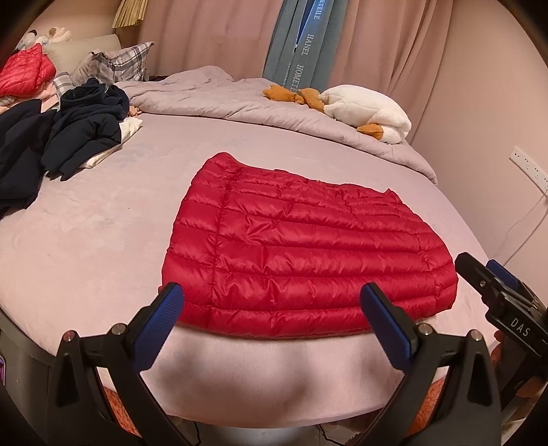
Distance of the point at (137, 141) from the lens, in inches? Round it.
19 in

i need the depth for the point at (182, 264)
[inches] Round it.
6 in

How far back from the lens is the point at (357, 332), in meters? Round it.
0.22 m

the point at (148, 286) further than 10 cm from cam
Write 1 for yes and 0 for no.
1

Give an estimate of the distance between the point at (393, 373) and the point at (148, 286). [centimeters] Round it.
33 cm

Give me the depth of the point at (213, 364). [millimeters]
174 mm

